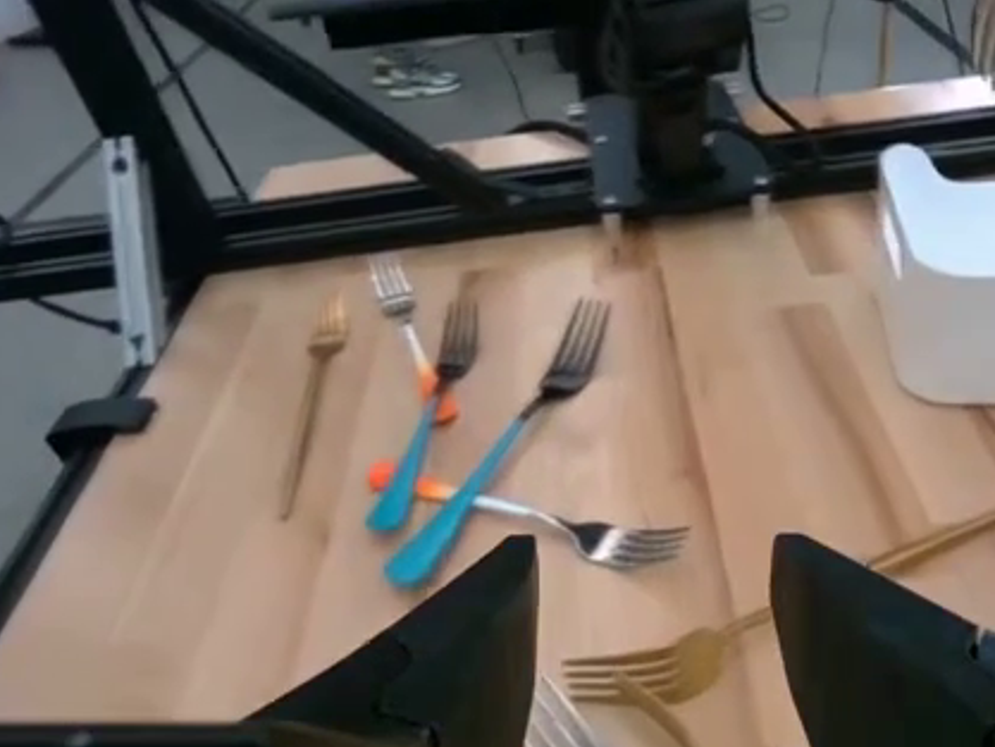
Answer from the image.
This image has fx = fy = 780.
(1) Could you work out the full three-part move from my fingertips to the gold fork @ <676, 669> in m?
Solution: Right by 0.021 m, then down by 0.136 m, then forward by 0.153 m
